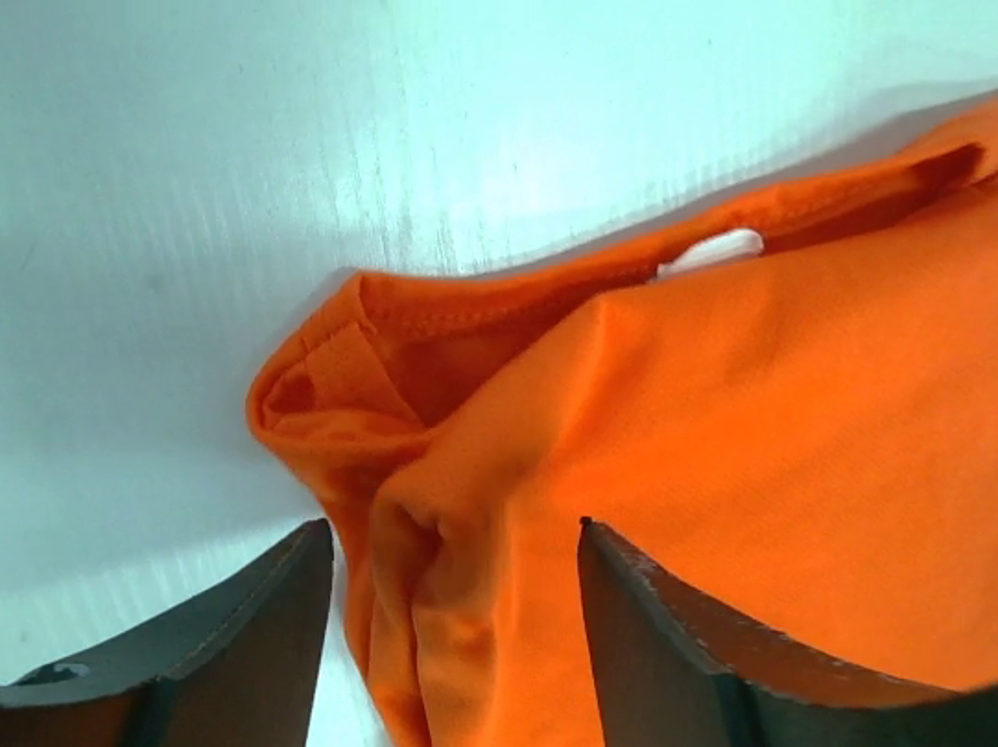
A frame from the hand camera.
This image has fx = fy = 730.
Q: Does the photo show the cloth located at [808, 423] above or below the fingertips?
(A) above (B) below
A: (A) above
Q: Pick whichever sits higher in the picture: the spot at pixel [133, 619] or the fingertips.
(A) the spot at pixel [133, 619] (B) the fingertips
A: (B) the fingertips
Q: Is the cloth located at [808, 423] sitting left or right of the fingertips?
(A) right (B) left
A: (A) right
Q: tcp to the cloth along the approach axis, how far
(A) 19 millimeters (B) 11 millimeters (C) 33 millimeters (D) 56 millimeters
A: (C) 33 millimeters
